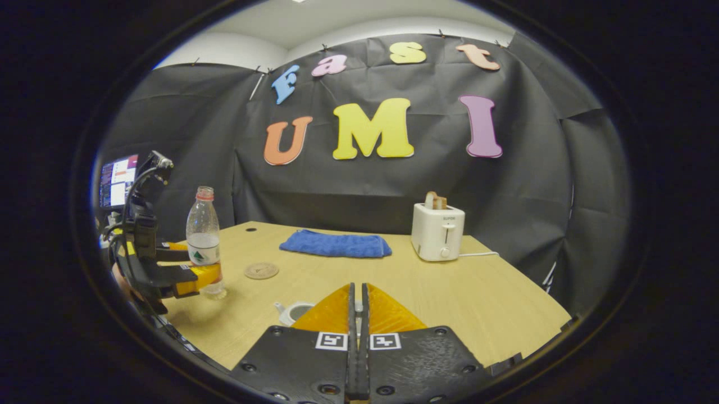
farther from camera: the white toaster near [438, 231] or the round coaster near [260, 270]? the white toaster
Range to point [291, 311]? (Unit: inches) roughly 6.9 inches
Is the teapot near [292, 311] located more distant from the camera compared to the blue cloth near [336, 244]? no
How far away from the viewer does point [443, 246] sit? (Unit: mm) roughly 439 millimetres
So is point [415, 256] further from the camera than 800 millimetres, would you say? no
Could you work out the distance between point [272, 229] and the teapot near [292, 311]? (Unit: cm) roughly 66.7 centimetres
